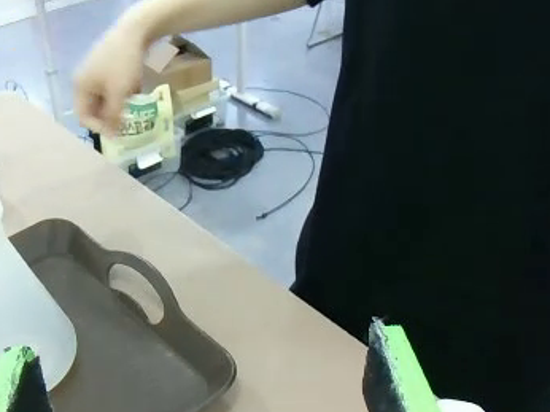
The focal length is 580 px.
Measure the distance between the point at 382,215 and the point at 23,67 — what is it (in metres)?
3.202

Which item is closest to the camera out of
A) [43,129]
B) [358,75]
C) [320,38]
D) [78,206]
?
[358,75]

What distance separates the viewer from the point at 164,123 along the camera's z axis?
82.40 inches

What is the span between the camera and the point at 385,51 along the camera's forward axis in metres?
0.440

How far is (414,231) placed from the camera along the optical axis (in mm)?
476

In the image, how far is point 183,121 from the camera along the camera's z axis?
2.311 m

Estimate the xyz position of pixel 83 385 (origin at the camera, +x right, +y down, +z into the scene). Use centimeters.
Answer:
(-15.1, 14.5, 43.0)

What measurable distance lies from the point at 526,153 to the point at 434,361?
0.727 feet

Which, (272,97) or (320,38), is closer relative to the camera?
(272,97)

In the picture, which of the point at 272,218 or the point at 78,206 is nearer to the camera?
the point at 78,206

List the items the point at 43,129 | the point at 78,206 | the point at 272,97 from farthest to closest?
the point at 272,97 → the point at 43,129 → the point at 78,206

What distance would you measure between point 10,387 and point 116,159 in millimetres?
2049

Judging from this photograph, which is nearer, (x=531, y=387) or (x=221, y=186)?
(x=531, y=387)

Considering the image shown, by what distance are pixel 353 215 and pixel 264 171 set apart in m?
1.723

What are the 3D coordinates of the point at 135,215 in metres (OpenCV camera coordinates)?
(-0.151, 0.010, 0.616)

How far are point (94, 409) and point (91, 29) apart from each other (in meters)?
3.684

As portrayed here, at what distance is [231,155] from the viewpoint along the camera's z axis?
222.9 cm

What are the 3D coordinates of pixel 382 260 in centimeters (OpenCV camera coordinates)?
(9.7, 4.8, 51.2)

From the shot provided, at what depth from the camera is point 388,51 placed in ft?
1.432

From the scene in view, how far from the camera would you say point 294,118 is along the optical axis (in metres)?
2.561

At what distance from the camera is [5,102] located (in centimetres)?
83.1

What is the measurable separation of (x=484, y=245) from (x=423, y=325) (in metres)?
0.107

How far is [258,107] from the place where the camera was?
2.562 m
